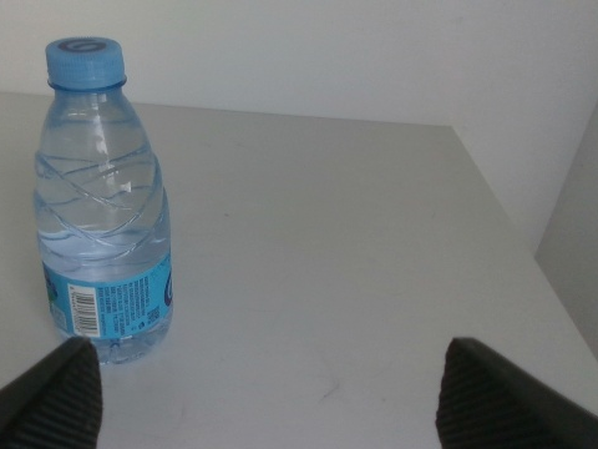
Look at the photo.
1. For alignment with the bottle at (101, 207), would you move the gripper left or right?
left
2. How far must I push the gripper forward so the fingertips line up with the bottle at (101, 207)? Roughly is fine.
~14 centimeters
